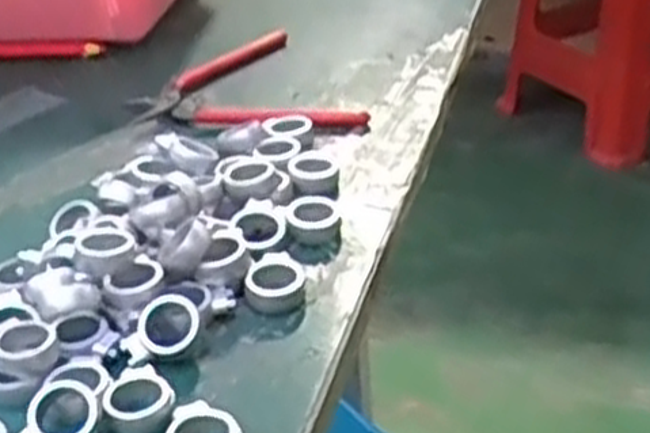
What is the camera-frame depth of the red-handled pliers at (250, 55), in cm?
61.1
